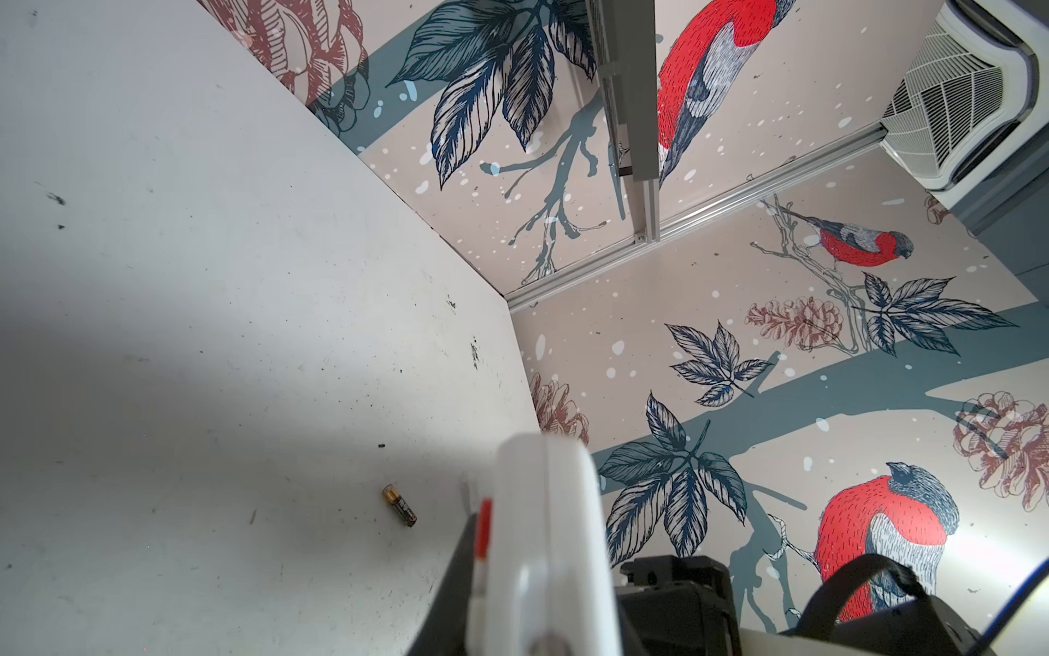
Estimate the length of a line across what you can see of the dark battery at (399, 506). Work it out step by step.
Real span ~ 4.3 cm
Opposite edges: (385, 487), (414, 524)
Apparent span = sqrt((414 - 385)**2 + (524 - 487)**2) = 47 px
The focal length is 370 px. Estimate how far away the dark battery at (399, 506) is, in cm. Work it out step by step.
Distance = focal length * real span / apparent span = 370 * 4.3 / 47 = 33.9 cm
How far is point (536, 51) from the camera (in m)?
0.51
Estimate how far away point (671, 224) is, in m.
0.93
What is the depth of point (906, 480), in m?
0.65
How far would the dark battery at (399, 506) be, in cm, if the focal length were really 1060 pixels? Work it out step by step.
Distance = focal length * real span / apparent span = 1060 * 4.3 / 47 = 97.0 cm
